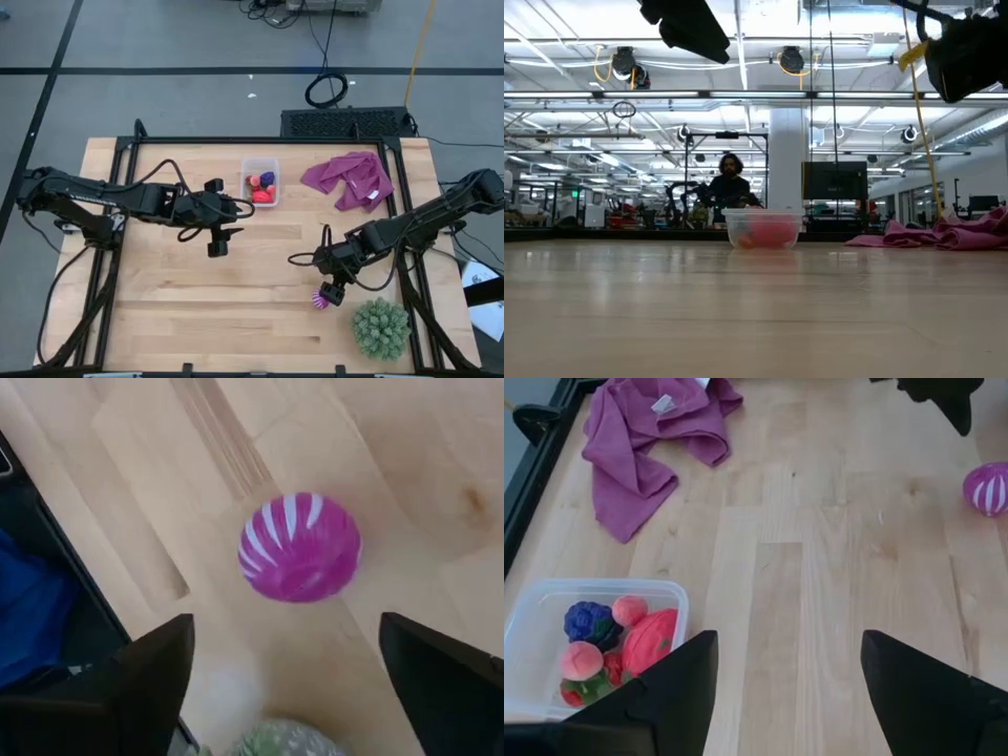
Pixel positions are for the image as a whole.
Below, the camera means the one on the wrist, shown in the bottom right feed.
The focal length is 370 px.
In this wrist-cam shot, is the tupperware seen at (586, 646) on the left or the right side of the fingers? left
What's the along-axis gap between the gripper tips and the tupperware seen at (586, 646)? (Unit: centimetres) 18 cm
